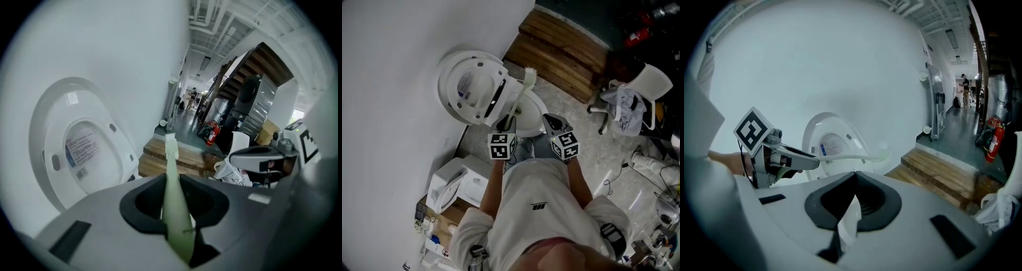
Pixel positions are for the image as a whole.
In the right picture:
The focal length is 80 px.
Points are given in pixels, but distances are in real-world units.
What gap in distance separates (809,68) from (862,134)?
64.8 centimetres

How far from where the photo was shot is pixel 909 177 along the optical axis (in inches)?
31.54

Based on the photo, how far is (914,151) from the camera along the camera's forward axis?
41.24 inches

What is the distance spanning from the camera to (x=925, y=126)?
1.014 meters

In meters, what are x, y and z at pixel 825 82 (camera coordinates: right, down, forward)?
(-0.201, -0.351, 0.477)

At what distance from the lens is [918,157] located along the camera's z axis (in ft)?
2.965

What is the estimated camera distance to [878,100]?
2.198 ft

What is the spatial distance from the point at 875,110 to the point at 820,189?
2.327 feet

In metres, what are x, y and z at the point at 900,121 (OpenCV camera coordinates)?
(0.530, -0.142, 0.840)

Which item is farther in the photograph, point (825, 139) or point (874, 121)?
point (874, 121)

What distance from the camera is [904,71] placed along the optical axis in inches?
27.96

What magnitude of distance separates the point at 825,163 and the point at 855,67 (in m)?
0.753

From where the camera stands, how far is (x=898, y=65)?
65.9cm

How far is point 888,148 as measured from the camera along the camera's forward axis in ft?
2.844

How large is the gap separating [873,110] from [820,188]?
0.687 meters

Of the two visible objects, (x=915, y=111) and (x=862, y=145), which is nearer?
(x=862, y=145)

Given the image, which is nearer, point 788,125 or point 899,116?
point 788,125
